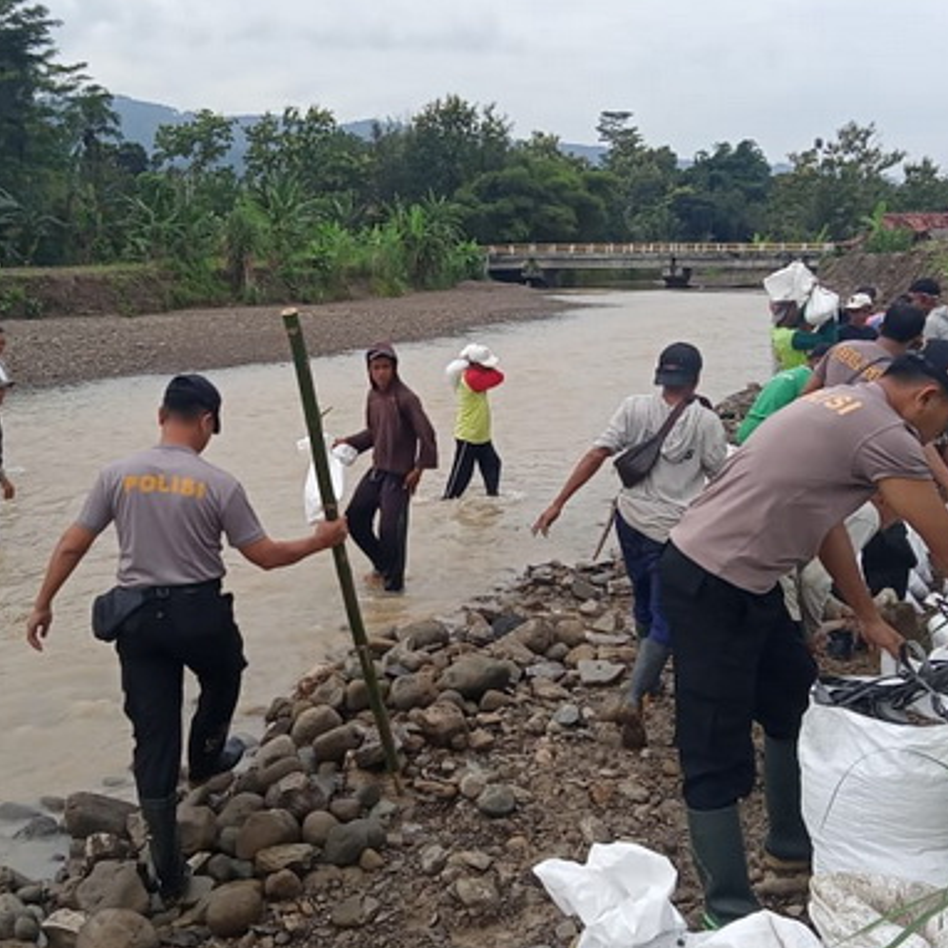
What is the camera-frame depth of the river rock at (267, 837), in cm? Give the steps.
Edges: (234, 851), (299, 824)
Real size across the view ≈ 24.6 cm
Size in the image = √((299 - 234)² + (851 - 824)²) = 70 px
Focal length ≈ 1170 px
Depth = focal length × real size / size in the image = 1170 × 24.6 / 70 = 411.2 cm
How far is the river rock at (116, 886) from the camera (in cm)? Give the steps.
Edges: (74, 894), (149, 895)
Real size across the view ≈ 25.2 cm
Size in the image = √((149 - 74)² + (895 - 894)²) = 75 px
Depth = focal length × real size / size in the image = 1170 × 25.2 / 75 = 393.1 cm
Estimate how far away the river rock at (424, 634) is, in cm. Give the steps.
Edges: (399, 638), (448, 630)
Real size across the view ≈ 26.4 cm
Size in the image = √((448 - 399)² + (638 - 630)²) = 50 px
Depth = focal length × real size / size in the image = 1170 × 26.4 / 50 = 617.8 cm
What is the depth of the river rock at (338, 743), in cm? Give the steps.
Edges: (315, 763), (356, 723)
Real size across the view ≈ 23.2 cm
Size in the image = √((356 - 315)² + (763 - 723)²) = 57 px
Depth = focal length × real size / size in the image = 1170 × 23.2 / 57 = 476.2 cm
